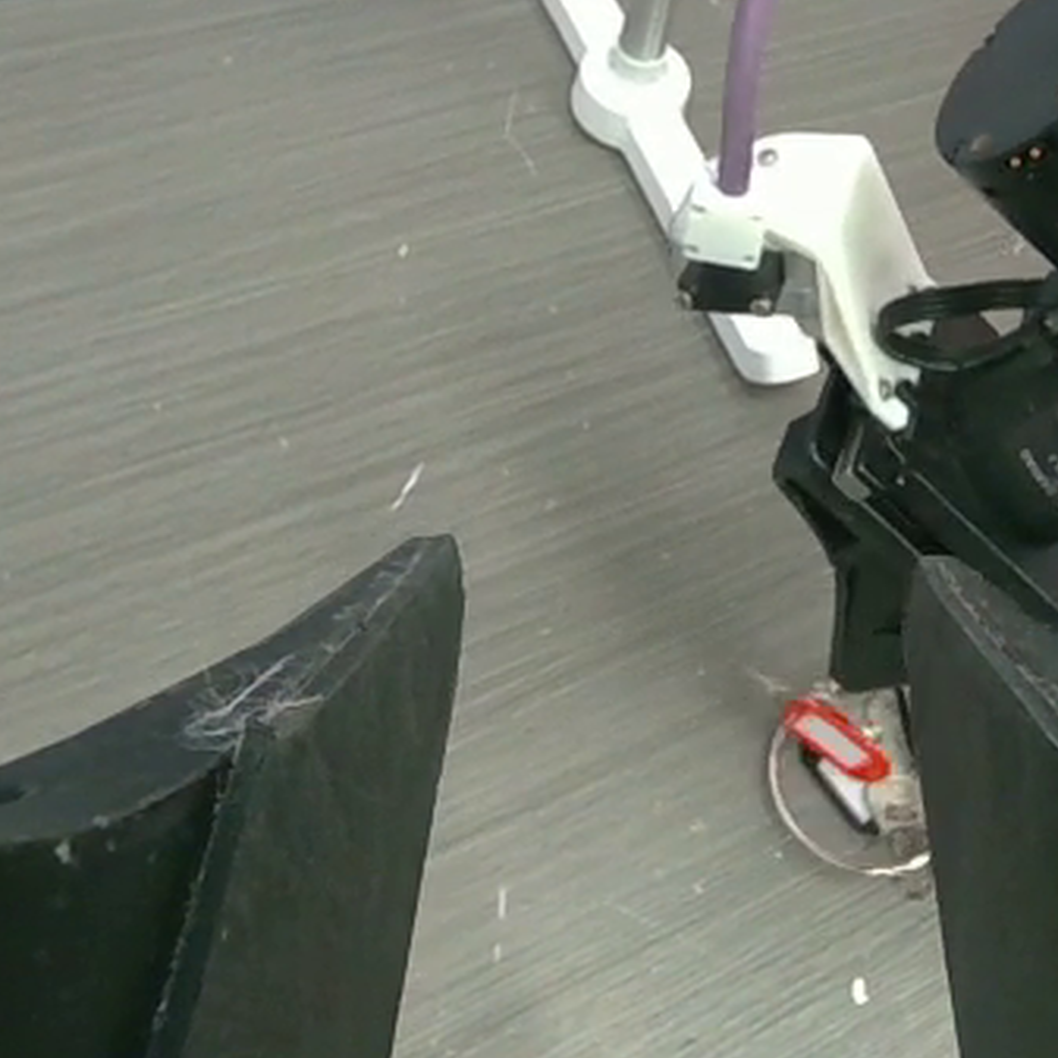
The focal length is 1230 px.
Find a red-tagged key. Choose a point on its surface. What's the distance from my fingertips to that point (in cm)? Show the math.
Where the fingertips would meet: pixel (679, 569), depth ≈ 14.9 cm
Red-tagged key: pixel (811, 720), depth ≈ 49.9 cm
Forward = object depth − fingertip depth = 49.9 − 14.9 = 35.0 cm
Right of the fingertips ≈ 4.8 cm
Down from the fingertips ≈ 10.1 cm
Distance = √(forward² + right² + down²) = √(35.0² + 4.8² + 10.1²) = 36.7 cm
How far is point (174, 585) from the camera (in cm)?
48.7
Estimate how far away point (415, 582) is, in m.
0.126
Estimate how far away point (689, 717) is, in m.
0.499
